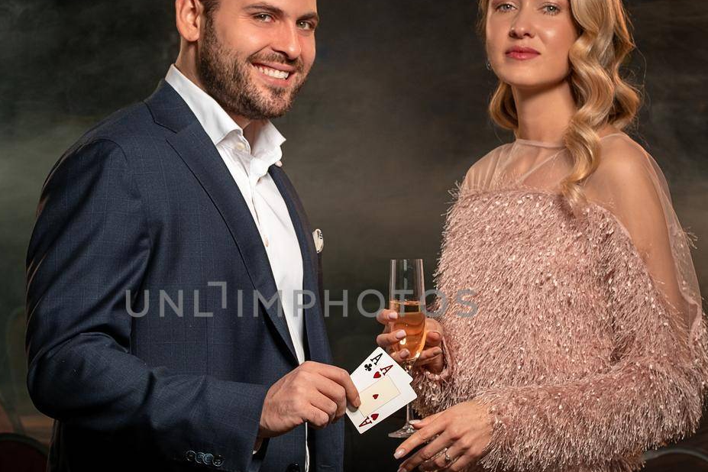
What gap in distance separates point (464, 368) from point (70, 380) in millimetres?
675

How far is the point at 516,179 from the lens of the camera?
2066 millimetres

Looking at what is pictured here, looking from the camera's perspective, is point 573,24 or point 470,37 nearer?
point 573,24

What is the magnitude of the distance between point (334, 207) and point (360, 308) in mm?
442

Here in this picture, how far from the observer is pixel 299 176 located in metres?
5.25

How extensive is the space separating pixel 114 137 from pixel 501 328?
67 centimetres

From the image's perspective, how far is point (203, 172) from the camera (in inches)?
68.0

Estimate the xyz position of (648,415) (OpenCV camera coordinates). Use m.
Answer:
(0.44, 0.27, 1.86)

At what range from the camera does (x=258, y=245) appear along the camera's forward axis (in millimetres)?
1741

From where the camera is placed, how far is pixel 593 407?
1.83m

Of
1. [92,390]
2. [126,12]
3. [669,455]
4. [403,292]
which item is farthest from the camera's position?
[126,12]

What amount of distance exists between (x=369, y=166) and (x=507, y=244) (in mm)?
3306

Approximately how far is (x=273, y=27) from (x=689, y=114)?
3.69 metres

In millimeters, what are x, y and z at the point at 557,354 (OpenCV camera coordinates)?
(313, 182, 1914)

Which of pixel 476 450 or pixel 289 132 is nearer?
pixel 476 450

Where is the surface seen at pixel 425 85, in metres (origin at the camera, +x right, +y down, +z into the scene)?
(0.30, -0.64, 5.30)

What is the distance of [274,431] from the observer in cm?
157

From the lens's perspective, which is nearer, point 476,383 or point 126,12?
point 476,383

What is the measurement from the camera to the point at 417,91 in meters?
5.30

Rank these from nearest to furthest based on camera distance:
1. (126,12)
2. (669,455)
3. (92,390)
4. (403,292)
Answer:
1. (92,390)
2. (403,292)
3. (669,455)
4. (126,12)

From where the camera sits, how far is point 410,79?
209 inches

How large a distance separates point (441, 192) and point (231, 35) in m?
3.49

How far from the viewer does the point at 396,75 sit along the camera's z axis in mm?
5305
